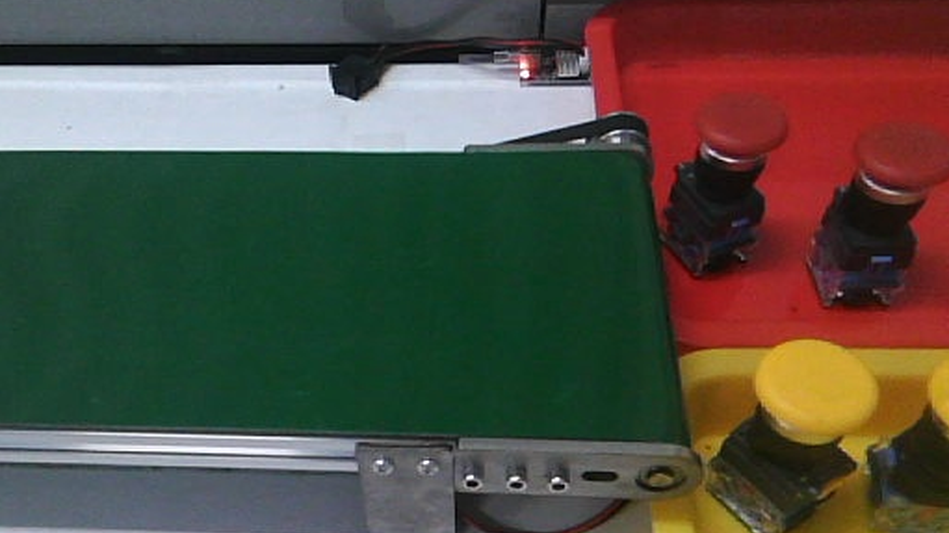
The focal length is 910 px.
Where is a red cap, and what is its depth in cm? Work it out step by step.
Pixel: (741, 123)
Edge pixels: (697, 125), (786, 125)
Apparent size = 786 − 697 = 89 px
True size ≈ 3.5 cm
Depth = focal length × true size / apparent size = 910 × 3.5 / 89 = 35.8 cm
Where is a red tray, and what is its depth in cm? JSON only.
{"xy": [860, 58], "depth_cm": 52.0}
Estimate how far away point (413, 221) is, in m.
0.370
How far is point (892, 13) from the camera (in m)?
0.504
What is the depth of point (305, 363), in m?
0.328
